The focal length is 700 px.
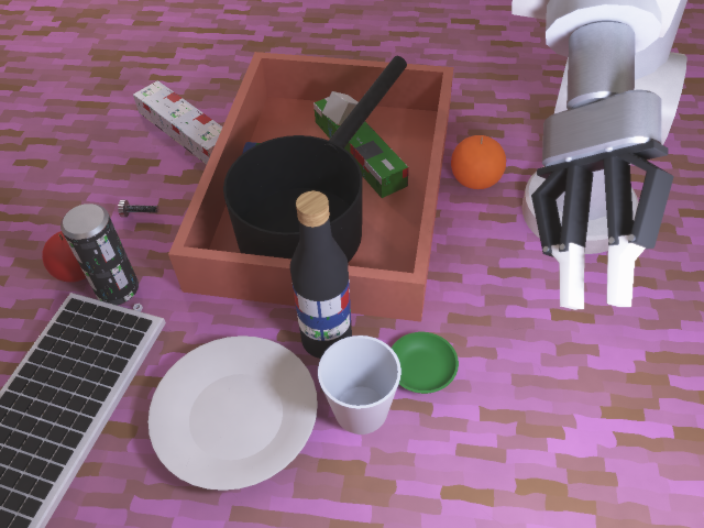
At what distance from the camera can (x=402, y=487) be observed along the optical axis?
719mm

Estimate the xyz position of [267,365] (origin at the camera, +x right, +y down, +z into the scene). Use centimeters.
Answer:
(-9.6, 11.6, 80.1)

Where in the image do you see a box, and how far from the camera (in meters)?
(178, 119), 1.034 meters

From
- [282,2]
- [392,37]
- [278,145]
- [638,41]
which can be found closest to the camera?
[638,41]

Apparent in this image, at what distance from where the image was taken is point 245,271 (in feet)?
2.703

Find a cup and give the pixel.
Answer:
(360, 382)

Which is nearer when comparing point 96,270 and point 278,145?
point 96,270

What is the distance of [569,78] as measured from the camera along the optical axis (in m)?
0.534

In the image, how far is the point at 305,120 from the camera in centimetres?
107.5

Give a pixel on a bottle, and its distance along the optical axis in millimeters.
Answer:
(319, 278), 702 millimeters

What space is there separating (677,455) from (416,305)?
0.315 metres

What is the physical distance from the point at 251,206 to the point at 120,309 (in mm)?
221

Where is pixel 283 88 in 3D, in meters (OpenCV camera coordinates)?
(-0.107, -0.273, 1.096)

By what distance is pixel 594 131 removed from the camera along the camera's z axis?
0.509 metres

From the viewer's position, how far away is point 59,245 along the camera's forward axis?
2.809 feet

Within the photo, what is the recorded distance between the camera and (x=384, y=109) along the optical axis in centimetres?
108.6

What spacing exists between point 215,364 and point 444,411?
26.4cm

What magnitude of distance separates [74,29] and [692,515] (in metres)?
1.201

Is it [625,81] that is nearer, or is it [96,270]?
[625,81]

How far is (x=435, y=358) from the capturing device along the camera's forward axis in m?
0.808
